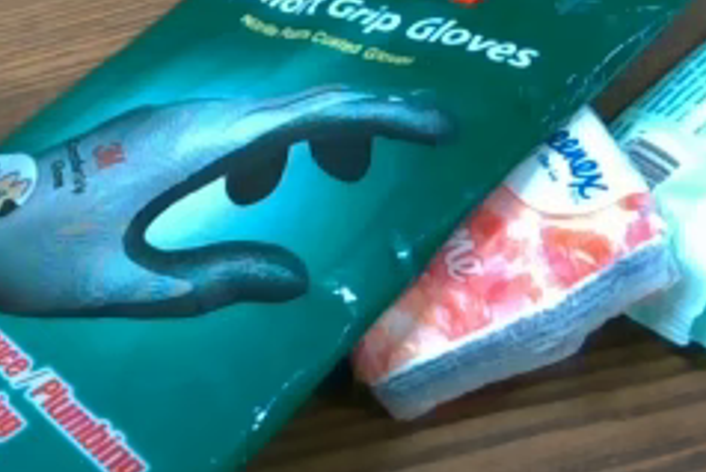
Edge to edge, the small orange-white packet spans thirty-eight millimetres.
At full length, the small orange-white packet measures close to seventy-one millimetres.
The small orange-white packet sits two hundred two millimetres from the camera.
